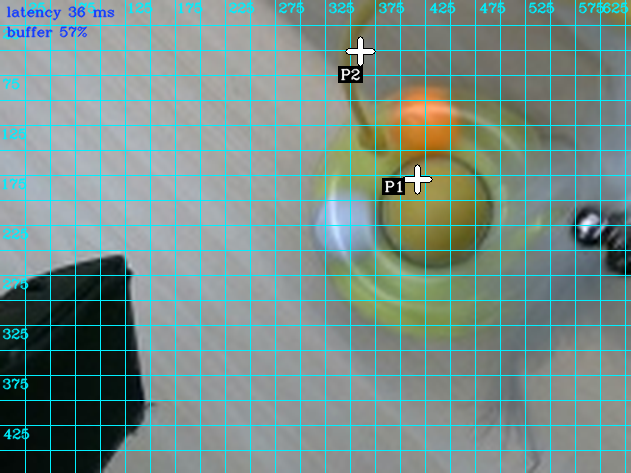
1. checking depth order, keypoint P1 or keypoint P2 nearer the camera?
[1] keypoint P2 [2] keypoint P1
[2]
